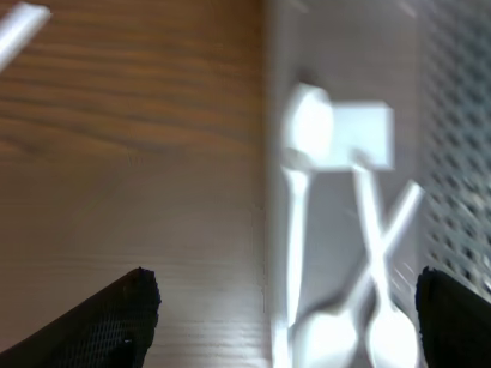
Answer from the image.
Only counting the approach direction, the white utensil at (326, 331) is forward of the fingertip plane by 12.4 centimeters.
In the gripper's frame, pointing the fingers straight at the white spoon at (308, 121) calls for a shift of 1.8 centimeters to the right and 2.7 centimeters down.
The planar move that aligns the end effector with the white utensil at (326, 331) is 3.2 centimeters to the right and 16.7 centimeters down.
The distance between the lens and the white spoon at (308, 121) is 27.0 centimeters.
